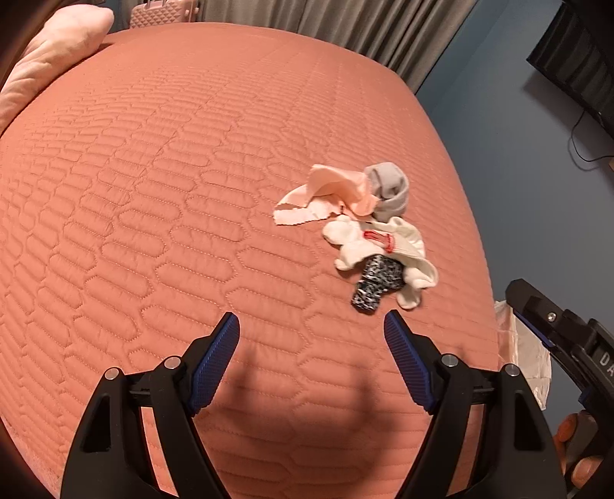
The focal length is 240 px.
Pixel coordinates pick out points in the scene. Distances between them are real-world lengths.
> If I drew a straight line from point (193,296) to point (365,383), how long would it be?
14.9 centimeters
> Quick one: point (358,84) nearer the lens than point (365,383)?
no
> Give me the depth of point (311,113).
32.6 centimeters
> For point (400,123) and point (193,296), how much farther from the camera is the first?
27.3 centimeters
> How far off is point (358,84) from point (400,123)?
17.9 centimeters
> Along the viewing direction, how far away is point (146,271)?
15.1 centimeters
> Taking depth into account, what's the distance between point (451,349) and point (146,271)?
29.2 centimeters
> At what distance from the camera does point (451,349) appear?
19.7 centimeters
